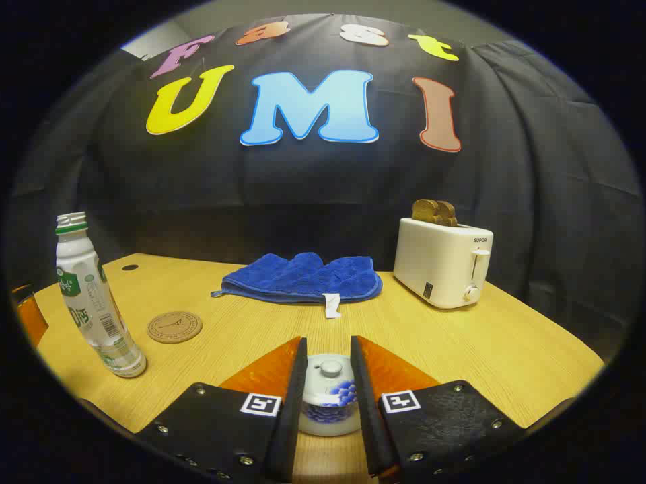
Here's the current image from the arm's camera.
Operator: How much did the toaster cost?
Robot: Can't tell from the photo
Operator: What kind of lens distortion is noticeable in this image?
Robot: Wide-angle fisheye distortion
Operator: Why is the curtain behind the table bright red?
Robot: The curtain behind the table is not red; it is black.
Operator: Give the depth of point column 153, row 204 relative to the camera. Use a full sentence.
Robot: The range from the camera to point column 153, row 204 is 508 mm.
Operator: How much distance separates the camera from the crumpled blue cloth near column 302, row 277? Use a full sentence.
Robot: Along the camera's viewing axis, the crumpled blue cloth near column 302, row 277 is 381 mm out.
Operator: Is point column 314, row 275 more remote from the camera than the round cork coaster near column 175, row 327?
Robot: yes
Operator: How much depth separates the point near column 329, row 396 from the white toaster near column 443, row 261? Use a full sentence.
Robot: Relative to the camera, the white toaster near column 443, row 261 is deeper than the point near column 329, row 396 by 222 mm.
